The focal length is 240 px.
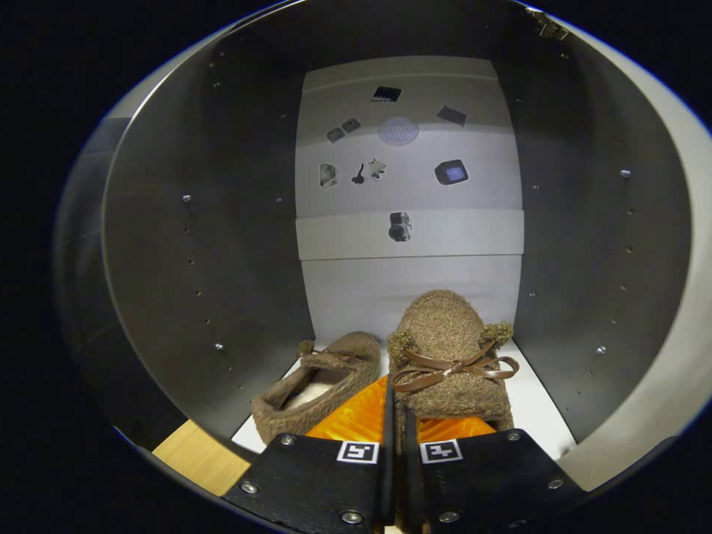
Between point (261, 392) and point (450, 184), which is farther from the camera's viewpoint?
point (450, 184)

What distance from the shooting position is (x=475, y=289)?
0.321 meters

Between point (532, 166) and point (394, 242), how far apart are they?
231 millimetres

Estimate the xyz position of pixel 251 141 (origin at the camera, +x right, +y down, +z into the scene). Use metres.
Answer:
(-0.143, -0.182, 0.251)

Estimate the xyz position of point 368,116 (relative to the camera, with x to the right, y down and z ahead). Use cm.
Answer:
(0.7, -27.7, 31.9)

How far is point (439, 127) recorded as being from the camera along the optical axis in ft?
0.964

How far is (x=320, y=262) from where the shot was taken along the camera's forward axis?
1.246ft

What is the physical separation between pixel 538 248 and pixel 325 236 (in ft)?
0.989

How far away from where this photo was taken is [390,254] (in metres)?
0.346

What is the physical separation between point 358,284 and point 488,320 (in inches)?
8.35

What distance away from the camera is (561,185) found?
166 millimetres

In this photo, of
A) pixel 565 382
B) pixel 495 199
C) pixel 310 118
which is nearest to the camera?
pixel 565 382

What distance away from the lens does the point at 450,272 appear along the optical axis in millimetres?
326

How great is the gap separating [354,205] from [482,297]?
0.247 meters

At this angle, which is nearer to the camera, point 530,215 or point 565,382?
point 565,382

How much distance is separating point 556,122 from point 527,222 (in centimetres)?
17.2

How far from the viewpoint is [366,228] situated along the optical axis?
0.349m

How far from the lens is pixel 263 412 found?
0.152 meters

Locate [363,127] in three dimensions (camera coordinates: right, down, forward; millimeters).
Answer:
(1, -250, 325)

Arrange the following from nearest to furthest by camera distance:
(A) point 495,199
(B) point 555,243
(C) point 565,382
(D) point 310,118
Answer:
1. (C) point 565,382
2. (B) point 555,243
3. (A) point 495,199
4. (D) point 310,118

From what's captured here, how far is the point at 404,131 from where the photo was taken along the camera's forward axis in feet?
1.016

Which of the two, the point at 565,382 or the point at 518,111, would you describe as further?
the point at 518,111

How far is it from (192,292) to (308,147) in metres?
0.304
